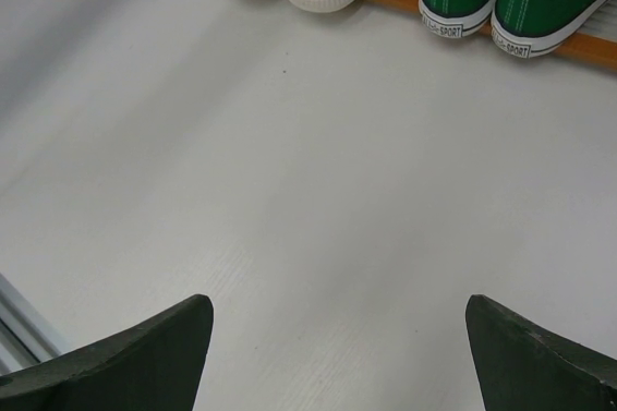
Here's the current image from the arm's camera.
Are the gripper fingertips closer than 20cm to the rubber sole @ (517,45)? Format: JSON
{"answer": false}
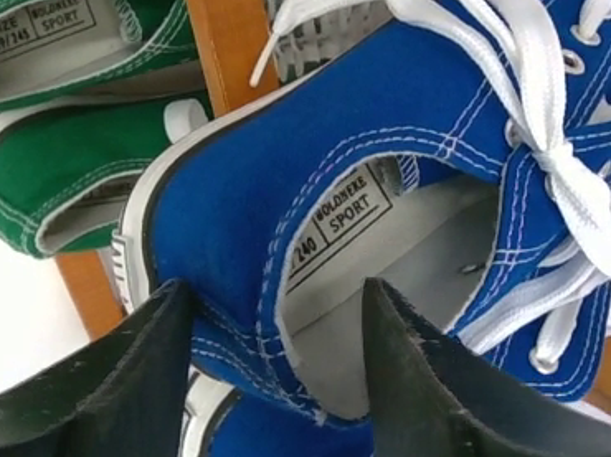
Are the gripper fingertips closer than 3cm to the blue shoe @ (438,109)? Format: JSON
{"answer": false}
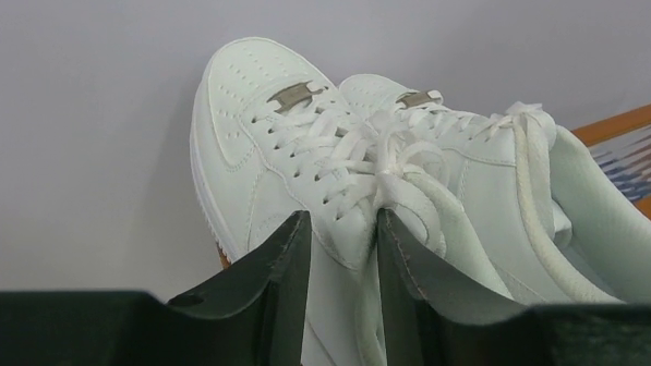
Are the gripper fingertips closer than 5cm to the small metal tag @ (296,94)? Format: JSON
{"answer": false}
